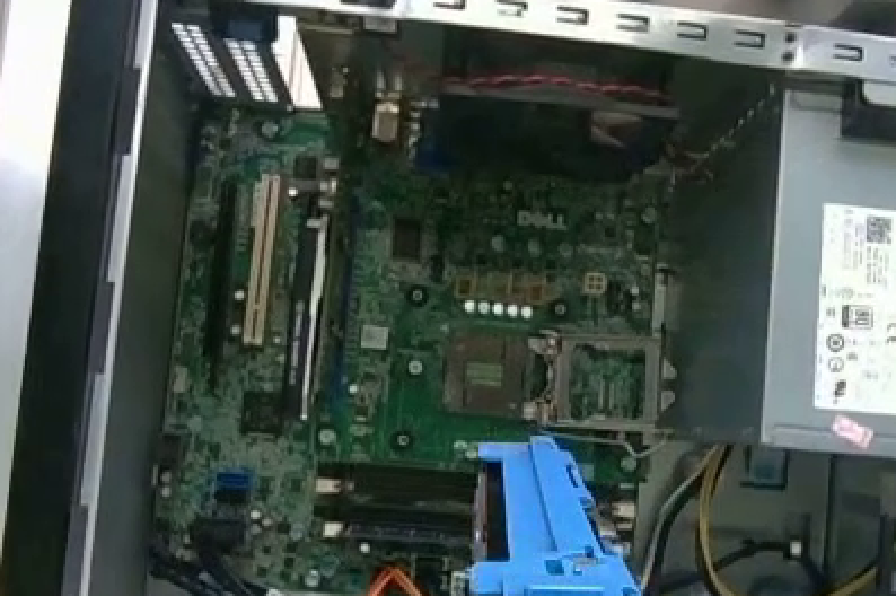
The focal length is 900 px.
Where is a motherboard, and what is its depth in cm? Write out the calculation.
Position in the image: (398, 308)
Edge pixels: (177, 335), (663, 394)
Span in pixels = √((663 − 177)² + (394 − 335)²) = 490 px
True span ≈ 24.7 cm
Depth = focal length × true span / span in pixels = 900 × 24.7 / 490 = 45.4 cm
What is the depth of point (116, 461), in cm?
36.5
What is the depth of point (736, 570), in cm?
47.9
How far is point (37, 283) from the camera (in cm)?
29.6
